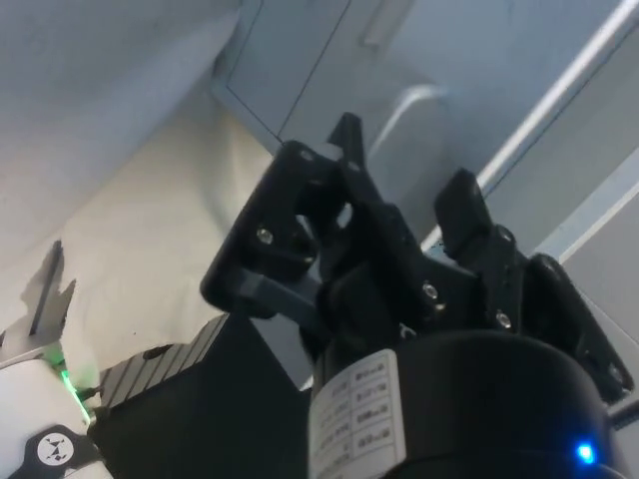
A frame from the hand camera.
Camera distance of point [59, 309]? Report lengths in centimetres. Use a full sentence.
From the viewpoint of this photo, point [59, 309] is 69.6 cm away.
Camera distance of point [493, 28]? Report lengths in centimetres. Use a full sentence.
From the viewpoint of this photo, point [493, 28] is 40.1 cm away.
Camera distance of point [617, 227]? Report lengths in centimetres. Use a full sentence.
From the viewpoint of this photo, point [617, 227] is 127.5 cm away.
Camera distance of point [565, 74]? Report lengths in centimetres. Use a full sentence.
From the viewpoint of this photo, point [565, 74] is 37.9 cm away.
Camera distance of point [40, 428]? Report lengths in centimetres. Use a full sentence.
From the viewpoint of this photo, point [40, 428] is 67.0 cm away.
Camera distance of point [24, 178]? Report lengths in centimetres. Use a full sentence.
From the viewpoint of this photo, point [24, 178] is 51.1 cm away.
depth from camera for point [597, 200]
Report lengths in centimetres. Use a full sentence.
The picture puts point [597, 200] at a depth of 39.2 cm.
